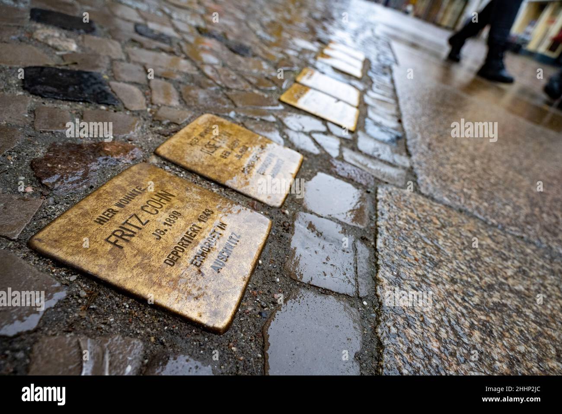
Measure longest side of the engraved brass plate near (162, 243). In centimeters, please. Around 9.6 cm
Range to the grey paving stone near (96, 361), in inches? Around 5.1 in
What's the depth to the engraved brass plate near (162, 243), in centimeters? Around 15.8 cm
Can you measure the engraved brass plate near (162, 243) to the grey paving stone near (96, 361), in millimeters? Around 54 mm
